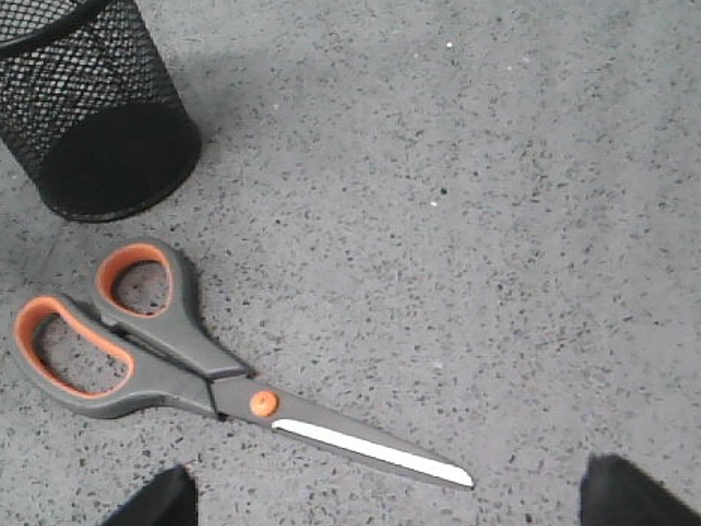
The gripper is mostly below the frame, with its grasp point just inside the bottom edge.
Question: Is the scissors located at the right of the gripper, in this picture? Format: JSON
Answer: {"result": false}

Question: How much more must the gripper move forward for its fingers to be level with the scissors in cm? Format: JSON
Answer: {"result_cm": 15.8}

